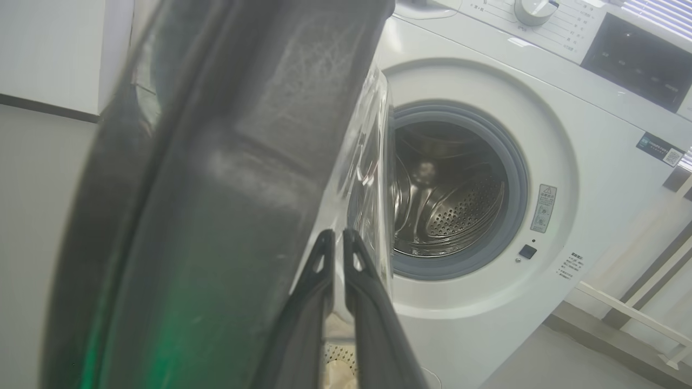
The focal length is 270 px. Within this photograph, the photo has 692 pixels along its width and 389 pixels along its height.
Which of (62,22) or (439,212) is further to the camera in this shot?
(62,22)

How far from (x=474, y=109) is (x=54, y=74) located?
5.307ft

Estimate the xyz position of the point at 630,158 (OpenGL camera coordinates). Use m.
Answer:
(0.427, 0.077, -0.381)

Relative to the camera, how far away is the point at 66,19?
3.203ft

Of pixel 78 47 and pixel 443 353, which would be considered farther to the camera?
pixel 78 47

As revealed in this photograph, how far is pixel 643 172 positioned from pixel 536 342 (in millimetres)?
1005

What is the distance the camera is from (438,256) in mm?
533

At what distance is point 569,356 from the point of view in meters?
1.099

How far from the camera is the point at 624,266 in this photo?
1.227 meters

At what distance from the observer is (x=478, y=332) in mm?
525

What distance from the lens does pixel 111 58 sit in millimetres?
1138

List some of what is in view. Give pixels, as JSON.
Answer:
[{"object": "control knob", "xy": [534, 11]}]

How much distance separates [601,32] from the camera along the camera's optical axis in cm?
35.4

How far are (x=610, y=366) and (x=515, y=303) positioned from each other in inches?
48.61

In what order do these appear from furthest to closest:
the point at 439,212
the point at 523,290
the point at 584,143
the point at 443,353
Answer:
the point at 439,212, the point at 443,353, the point at 523,290, the point at 584,143

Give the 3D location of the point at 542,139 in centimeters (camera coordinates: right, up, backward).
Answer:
(31.5, 11.3, -41.9)

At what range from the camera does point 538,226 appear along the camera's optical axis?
0.460 m

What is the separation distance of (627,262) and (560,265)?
1.253 meters
